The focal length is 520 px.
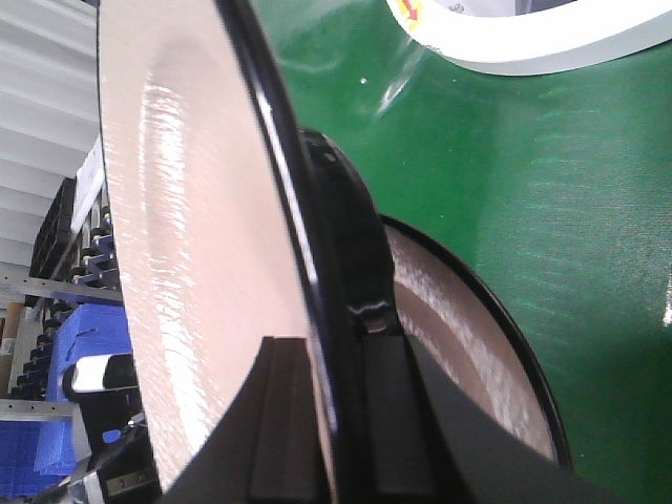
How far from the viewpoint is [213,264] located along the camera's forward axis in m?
0.204

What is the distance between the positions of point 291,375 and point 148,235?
0.523 ft

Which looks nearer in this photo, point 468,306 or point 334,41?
point 468,306

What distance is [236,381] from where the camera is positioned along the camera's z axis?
0.200m

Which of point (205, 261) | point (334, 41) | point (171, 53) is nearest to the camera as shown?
point (171, 53)

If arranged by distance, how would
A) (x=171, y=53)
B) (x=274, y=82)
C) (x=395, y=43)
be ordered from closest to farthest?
(x=274, y=82), (x=171, y=53), (x=395, y=43)

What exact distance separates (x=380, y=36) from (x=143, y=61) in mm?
525

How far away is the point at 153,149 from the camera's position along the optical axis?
0.719 ft

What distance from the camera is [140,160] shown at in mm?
225

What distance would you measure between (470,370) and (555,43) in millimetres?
320

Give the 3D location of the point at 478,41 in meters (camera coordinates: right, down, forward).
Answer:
(0.128, -0.175, 0.469)

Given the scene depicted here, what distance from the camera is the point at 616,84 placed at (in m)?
0.392

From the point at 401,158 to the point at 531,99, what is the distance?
0.160 meters

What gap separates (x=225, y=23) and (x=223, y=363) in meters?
0.140

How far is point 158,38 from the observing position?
184 millimetres

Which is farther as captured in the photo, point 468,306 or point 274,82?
point 468,306

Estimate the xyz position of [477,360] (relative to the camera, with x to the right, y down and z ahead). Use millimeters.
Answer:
(50, 44, 184)

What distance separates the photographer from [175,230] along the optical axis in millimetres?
222

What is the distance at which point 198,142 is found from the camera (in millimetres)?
196

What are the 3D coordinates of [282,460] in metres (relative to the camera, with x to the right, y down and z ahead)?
(-0.008, 0.032, 0.075)

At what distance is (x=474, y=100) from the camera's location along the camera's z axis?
0.508m

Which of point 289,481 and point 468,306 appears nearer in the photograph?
point 289,481

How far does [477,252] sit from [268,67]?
1.280ft
